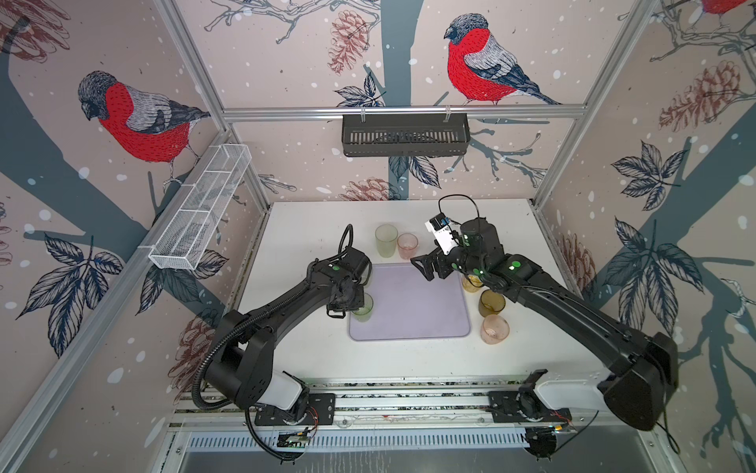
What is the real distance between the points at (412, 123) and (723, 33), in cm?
69.3
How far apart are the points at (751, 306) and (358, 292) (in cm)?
78.9
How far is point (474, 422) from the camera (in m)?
0.725
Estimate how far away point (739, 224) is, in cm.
53.0
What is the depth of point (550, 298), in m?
0.493
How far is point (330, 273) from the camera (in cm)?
61.6
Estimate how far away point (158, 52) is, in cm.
72.8
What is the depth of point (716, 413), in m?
0.585
